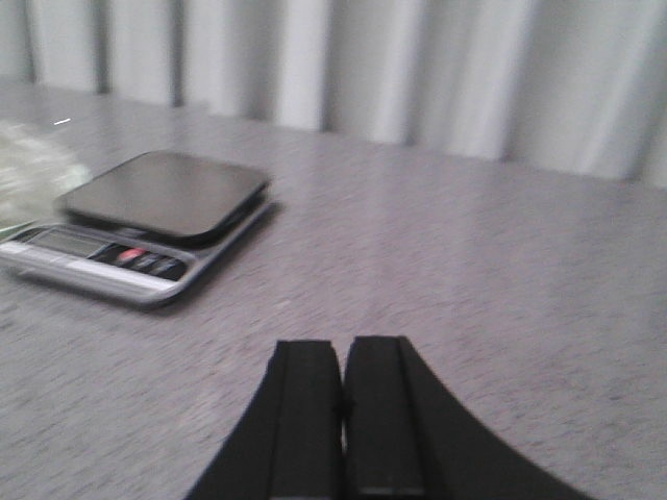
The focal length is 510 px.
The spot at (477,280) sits 42.5 centimetres from the camera.
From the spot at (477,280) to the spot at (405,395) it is 35.3 centimetres.
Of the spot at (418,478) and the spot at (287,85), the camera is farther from the spot at (287,85).
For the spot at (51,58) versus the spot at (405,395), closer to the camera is the spot at (405,395).
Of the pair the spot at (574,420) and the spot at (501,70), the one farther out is the spot at (501,70).
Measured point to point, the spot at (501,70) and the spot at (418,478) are 65.6 centimetres apart.
